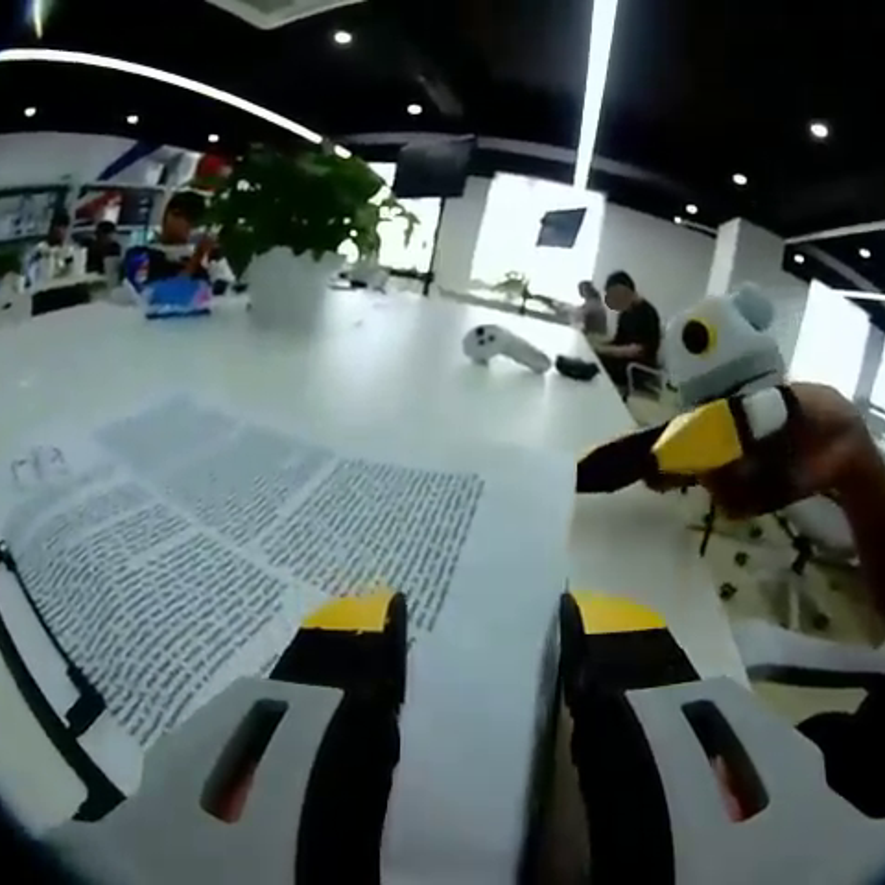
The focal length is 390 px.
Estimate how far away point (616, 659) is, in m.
0.070
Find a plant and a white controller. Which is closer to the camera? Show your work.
Plant: at (314, 201), depth ≈ 46.5 cm
White controller: at (485, 342), depth ≈ 55.3 cm
Comparison: 46.5 < 55.3
Answer: plant
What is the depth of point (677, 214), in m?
4.487
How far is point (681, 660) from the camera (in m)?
0.066
